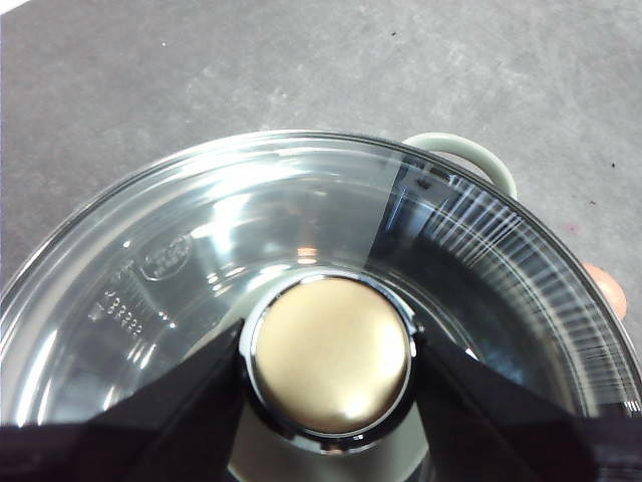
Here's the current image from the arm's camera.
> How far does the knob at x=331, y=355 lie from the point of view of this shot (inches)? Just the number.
4.1
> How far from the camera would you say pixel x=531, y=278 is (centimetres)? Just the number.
20.1
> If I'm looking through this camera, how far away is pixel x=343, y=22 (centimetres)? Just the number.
47.6
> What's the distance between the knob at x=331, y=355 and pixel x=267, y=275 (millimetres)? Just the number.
130
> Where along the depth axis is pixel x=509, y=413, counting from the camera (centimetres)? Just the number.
8.1
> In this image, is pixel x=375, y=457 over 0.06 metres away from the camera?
yes
